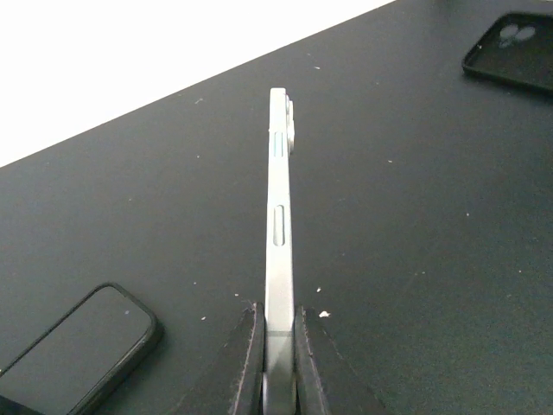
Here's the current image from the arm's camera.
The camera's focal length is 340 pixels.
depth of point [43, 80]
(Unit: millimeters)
474 mm.

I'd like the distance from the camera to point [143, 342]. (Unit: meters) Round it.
0.21 m.

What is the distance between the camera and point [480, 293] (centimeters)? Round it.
19 cm.

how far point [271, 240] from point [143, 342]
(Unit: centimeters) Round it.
15 cm.

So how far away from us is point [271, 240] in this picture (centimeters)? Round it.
10 cm.

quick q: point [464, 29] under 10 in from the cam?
No.

